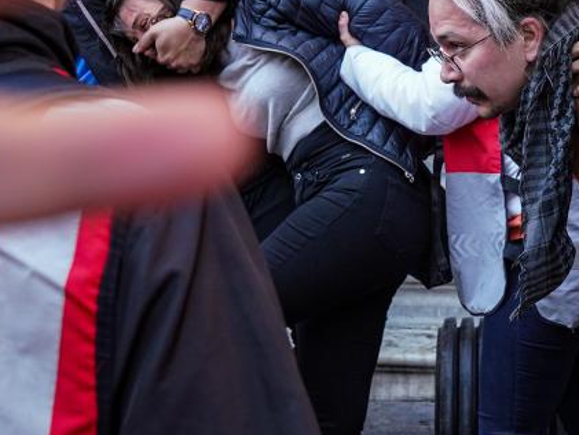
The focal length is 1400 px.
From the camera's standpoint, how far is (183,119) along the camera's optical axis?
460 mm

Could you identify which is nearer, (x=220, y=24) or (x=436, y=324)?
(x=220, y=24)

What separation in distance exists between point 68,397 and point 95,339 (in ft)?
0.22

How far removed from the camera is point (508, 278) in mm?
3694

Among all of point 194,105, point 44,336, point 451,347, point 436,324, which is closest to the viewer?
point 194,105

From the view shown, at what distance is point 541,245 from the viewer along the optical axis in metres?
3.06

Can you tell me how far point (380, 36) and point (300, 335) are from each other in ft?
3.20

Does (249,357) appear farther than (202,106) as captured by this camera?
Yes

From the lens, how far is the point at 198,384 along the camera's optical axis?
151 cm

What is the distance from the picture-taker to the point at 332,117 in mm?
4053

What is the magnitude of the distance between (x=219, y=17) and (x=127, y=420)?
2.73 metres

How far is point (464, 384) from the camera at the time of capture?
15.5 feet

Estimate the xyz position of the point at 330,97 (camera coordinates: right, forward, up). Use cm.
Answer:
(12, 405, 35)

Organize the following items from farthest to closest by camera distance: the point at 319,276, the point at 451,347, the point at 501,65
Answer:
the point at 451,347 > the point at 319,276 > the point at 501,65

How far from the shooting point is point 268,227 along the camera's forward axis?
4392 millimetres

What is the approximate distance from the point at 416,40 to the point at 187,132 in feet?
11.9

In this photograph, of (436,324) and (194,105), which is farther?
(436,324)

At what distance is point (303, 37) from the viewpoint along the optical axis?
4076 millimetres

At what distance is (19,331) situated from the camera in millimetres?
1498

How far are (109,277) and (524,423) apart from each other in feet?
7.60

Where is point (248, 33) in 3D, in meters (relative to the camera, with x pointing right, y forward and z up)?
(-0.12, 4.07, 0.53)

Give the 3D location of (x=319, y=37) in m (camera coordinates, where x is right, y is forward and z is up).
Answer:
(0.09, 4.09, 0.53)

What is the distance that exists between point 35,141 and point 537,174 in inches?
105
